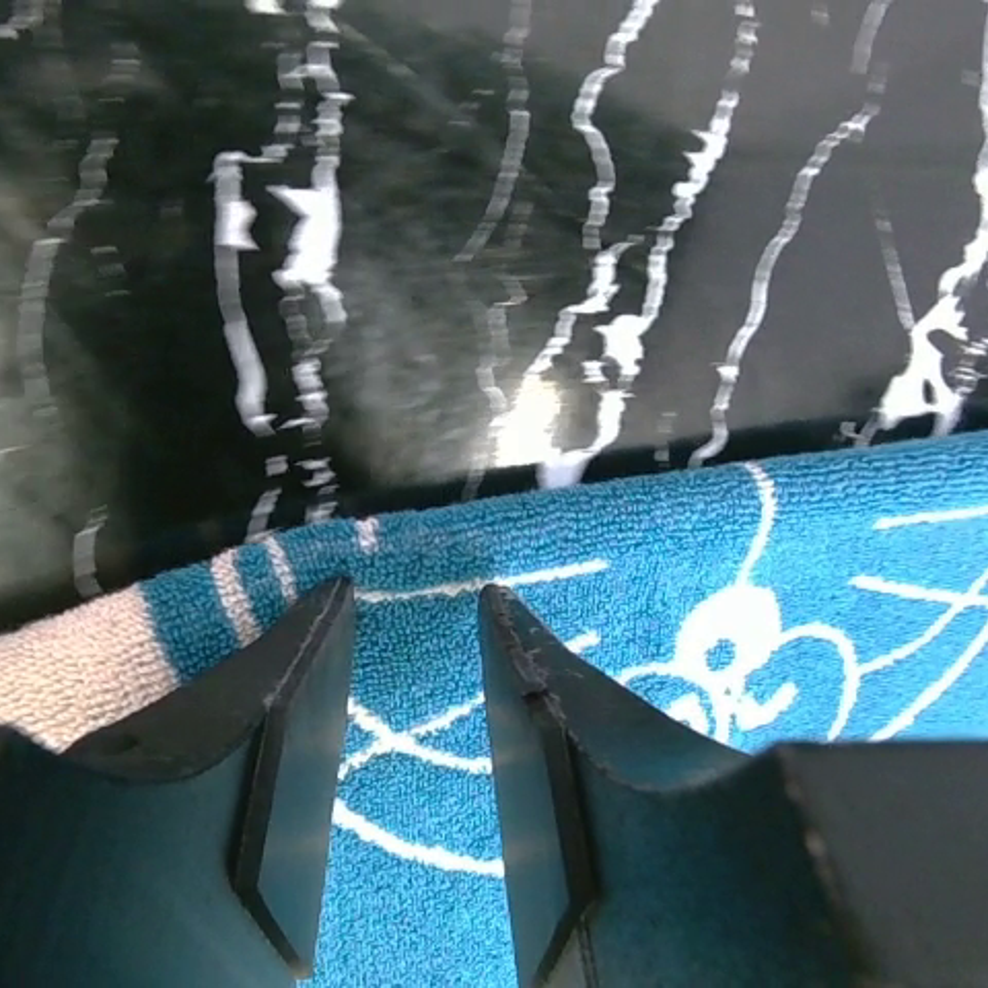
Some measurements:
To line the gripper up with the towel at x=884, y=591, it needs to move 12cm to the right.
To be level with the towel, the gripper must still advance 3cm.
